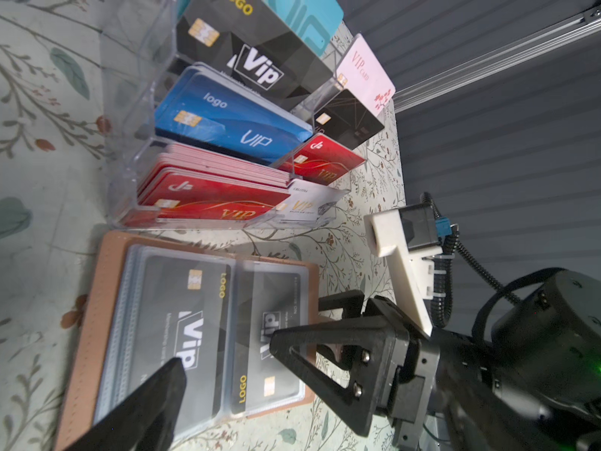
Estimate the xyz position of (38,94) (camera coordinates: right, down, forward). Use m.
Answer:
(-0.124, -0.058, 0.125)

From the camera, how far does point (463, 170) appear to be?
643mm

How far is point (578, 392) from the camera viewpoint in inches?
5.46

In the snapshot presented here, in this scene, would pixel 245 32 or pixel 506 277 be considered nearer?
pixel 245 32

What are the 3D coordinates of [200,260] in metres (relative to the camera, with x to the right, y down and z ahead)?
(-0.065, 0.021, 0.167)

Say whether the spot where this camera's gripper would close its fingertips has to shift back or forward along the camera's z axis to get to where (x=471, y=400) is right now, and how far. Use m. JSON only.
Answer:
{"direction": "back", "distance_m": 0.023}

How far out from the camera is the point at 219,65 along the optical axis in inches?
5.25

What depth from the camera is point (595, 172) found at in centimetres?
49.9

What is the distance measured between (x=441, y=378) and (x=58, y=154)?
19.3cm

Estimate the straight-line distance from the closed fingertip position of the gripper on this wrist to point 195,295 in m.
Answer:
0.096

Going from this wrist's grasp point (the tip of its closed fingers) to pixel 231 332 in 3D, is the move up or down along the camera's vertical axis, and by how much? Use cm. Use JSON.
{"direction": "down", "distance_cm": 1.9}

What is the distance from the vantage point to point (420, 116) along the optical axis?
72.3cm

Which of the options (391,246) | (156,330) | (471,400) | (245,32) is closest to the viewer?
(471,400)

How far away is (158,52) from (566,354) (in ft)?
0.823

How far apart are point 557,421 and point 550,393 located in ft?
0.137

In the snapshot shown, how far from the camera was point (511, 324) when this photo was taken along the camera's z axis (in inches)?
6.57

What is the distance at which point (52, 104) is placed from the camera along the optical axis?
0.421 feet

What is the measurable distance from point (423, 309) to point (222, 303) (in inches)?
5.47

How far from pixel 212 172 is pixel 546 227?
0.714 metres

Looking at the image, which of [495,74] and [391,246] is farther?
[495,74]

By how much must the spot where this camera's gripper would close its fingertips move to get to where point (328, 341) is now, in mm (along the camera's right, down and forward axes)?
(16, 21, 74)

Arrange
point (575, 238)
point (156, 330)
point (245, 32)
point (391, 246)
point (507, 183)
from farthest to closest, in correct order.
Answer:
point (507, 183), point (575, 238), point (391, 246), point (156, 330), point (245, 32)

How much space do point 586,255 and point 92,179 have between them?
0.788 metres

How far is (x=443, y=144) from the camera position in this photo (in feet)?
2.230

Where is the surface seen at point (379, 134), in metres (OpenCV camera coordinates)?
(0.178, -0.190, 0.562)

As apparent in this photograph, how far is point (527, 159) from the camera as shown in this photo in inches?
22.30

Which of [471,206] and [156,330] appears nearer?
[156,330]
